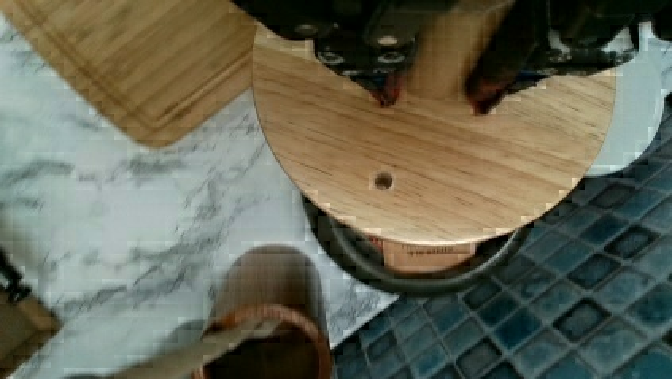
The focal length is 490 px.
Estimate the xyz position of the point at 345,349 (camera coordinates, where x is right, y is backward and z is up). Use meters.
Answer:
(0.009, -0.481, -0.157)

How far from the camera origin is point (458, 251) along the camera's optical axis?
1.099 ft

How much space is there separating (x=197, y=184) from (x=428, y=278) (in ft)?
0.733

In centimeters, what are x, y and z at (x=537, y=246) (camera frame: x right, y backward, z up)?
(17.1, -41.5, -4.9)

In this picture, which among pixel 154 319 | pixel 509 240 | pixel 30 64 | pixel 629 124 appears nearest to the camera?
pixel 509 240

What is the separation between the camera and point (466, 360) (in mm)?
355

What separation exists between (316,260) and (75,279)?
216 mm

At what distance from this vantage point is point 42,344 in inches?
16.30

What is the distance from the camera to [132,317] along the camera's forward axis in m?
0.456

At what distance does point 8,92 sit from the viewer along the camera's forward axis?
41.2cm

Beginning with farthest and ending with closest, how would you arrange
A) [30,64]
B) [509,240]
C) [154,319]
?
[154,319], [30,64], [509,240]

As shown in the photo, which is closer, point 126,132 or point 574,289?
point 574,289

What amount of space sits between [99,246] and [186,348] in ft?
0.755

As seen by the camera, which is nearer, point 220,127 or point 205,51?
point 205,51

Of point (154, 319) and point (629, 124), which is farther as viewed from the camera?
point (154, 319)

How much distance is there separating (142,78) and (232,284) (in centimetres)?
18.3

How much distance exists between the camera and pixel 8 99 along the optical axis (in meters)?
0.413

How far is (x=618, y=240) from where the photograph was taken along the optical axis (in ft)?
1.165

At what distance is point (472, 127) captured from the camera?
179mm

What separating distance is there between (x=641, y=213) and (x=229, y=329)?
1.006 feet

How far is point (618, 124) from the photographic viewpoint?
0.380m

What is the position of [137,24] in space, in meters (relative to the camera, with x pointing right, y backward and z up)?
(-0.158, -0.394, 0.132)

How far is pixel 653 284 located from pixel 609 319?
35mm
